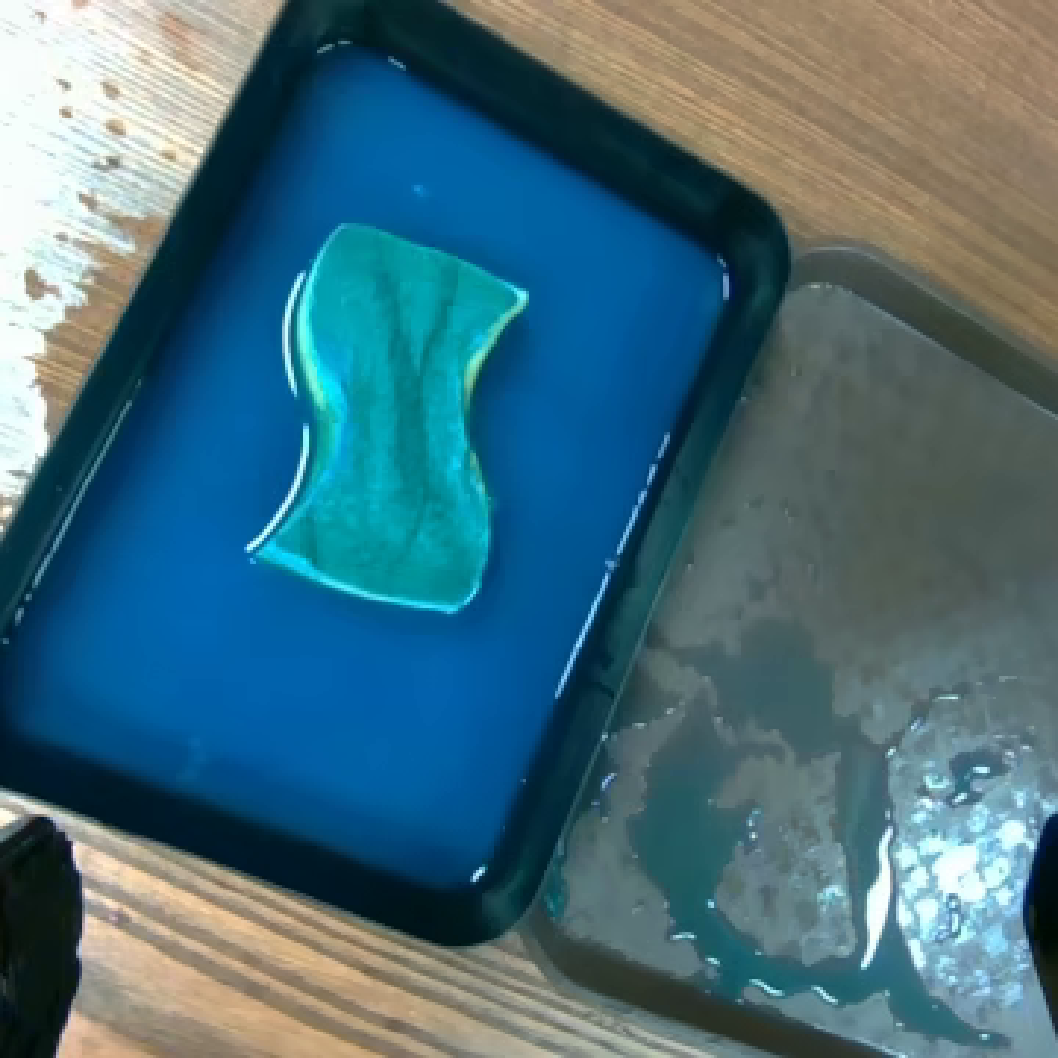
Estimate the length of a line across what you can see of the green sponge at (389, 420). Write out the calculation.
Real size ~ 11.1 cm
Endpoints: (364, 595), (415, 246)
Size in the image = sqrt((415 - 364)**2 + (595 - 246)**2) = 353 px
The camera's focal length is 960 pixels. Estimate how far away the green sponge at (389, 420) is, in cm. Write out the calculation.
Distance from the camera = focal length * real size / size in the image = 960 * 11.1 / 353 = 30.2 cm
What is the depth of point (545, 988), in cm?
33.8
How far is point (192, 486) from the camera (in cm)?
30.8
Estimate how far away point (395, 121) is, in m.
0.331
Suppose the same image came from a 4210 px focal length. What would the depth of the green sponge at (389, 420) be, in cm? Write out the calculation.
Distance from the camera = focal length * real size / size in the image = 4210 * 11.1 / 353 = 132.4 cm
